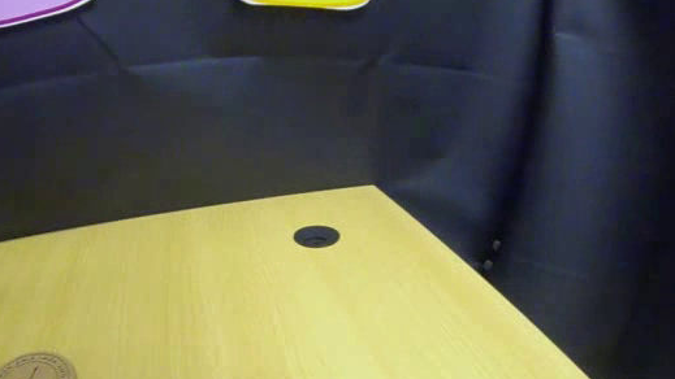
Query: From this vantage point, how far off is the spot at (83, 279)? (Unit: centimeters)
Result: About 40.1 centimeters.
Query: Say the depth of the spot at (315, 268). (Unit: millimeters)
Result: Estimated at 430 millimeters.
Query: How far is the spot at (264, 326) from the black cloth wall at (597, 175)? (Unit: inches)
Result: approx 18.6 inches
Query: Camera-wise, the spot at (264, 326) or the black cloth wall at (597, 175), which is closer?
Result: The spot at (264, 326) is the nearer one.
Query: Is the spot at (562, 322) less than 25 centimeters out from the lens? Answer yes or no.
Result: no
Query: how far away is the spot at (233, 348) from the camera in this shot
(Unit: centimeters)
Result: It's roughly 30.7 centimeters from the lens.
